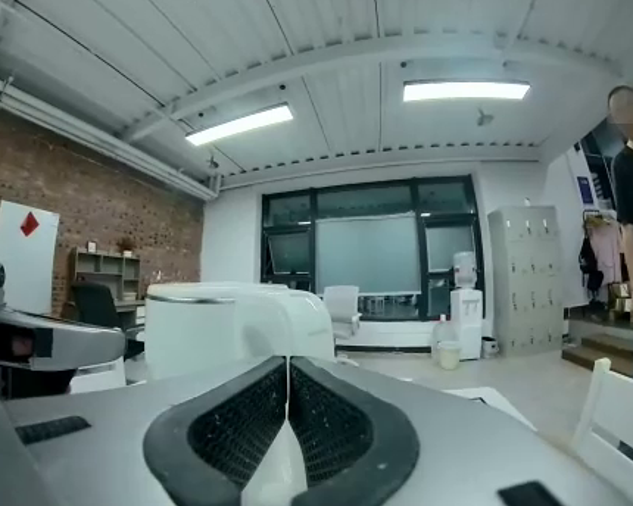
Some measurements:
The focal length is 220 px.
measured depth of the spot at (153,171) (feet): 8.2
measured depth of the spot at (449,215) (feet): 10.8
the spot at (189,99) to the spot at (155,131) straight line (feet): 3.0
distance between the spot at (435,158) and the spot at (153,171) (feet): 13.5
